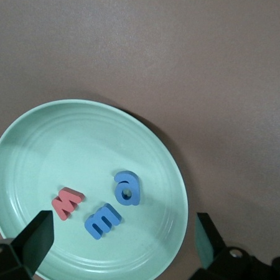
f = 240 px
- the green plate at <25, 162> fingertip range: 14.6 cm
